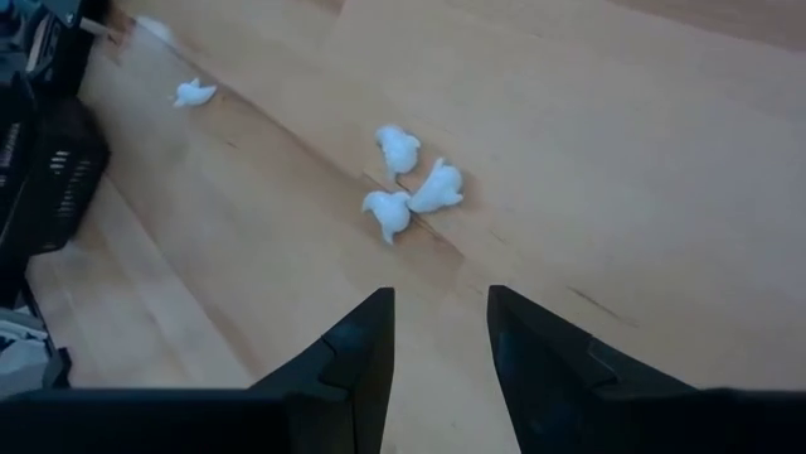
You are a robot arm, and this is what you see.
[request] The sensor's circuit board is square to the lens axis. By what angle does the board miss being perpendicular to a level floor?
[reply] roughly 56 deg
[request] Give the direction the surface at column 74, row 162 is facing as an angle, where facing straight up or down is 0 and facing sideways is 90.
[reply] roughly 84 deg
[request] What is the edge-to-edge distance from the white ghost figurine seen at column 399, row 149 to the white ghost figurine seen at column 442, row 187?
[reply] roughly 0.4 inches
